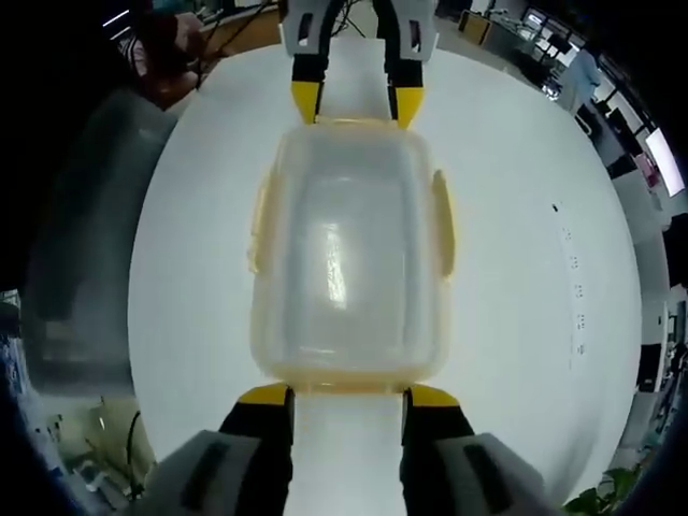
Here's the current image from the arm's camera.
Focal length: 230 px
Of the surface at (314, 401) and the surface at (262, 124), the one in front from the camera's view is the surface at (314, 401).
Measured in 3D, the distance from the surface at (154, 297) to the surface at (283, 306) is 16cm.
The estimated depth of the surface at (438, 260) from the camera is 18cm.
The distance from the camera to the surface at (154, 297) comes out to 18cm.
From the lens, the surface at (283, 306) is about 17cm away.
